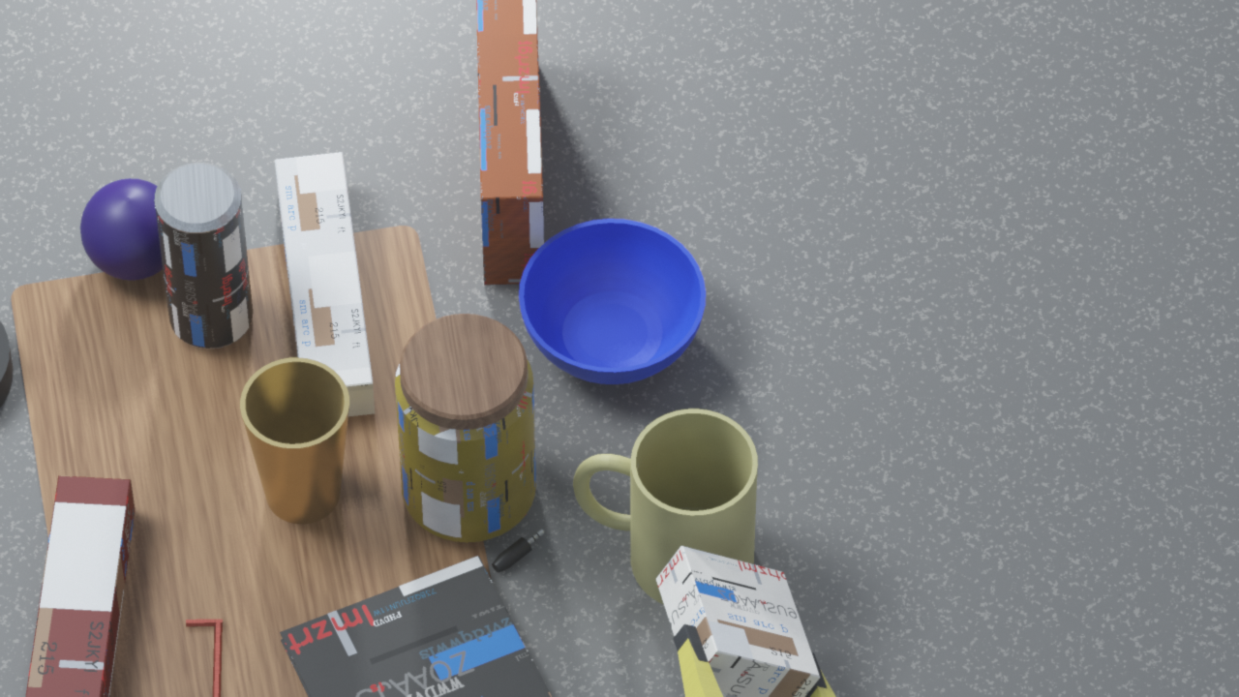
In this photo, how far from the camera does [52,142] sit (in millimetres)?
3412

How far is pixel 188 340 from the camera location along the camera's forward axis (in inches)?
130.41

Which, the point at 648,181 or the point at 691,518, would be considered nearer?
the point at 691,518

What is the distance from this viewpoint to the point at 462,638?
10.461ft

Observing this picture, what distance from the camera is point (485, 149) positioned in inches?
129.61

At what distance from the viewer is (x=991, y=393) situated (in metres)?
3.302

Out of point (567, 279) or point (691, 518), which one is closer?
point (691, 518)

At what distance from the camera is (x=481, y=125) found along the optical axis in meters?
3.303

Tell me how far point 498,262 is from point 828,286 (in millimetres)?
211

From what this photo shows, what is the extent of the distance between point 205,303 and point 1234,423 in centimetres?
64.5

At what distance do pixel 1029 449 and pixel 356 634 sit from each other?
438 mm

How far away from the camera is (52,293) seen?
3.343 m

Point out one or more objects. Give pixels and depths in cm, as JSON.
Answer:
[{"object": "box", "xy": [509, 137], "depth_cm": 329.7}, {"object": "can", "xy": [204, 255], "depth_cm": 323.0}]

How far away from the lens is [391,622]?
319.5 centimetres

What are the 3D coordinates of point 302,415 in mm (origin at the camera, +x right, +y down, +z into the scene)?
(-194, 41, 3232)

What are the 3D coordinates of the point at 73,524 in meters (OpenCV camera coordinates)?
(-0.332, 0.107, 3.203)

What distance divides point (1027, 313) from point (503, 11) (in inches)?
15.12
